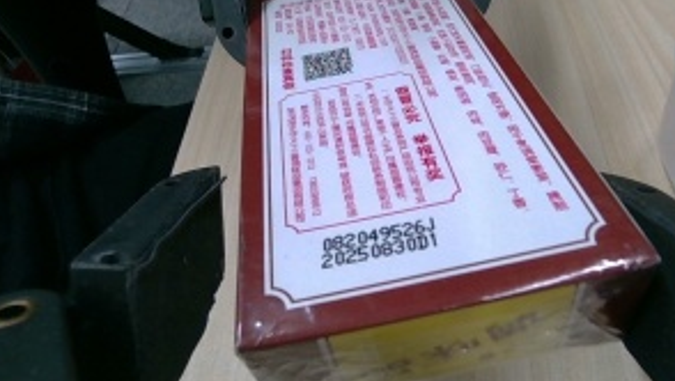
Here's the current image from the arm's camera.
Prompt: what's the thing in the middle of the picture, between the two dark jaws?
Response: it's a dark red and white box with printed text on it, wrapped in clear plastic.

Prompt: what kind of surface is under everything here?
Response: it looks like a light wood-coloured tabletop.

Prompt: For the spot at pixel <198, 191> and the box seen at <405, 150>, whose distance to the camera is larger?
Response: Between the spot at pixel <198, 191> and the box seen at <405, 150>, the more distant from the lens is the spot at pixel <198, 191>.

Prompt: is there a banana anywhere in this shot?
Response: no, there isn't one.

Prompt: Is the spot at pixel <189, 308> nearer the camera than the spot at pixel <21, 187> is? Answer yes or no.
Response: Yes.

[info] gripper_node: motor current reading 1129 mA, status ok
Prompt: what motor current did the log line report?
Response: 1129 mA

Prompt: What depth does the camera see the spot at pixel <506, 111> at?
Response: The camera's distance to the spot at pixel <506, 111> comes out to 7.6 cm.

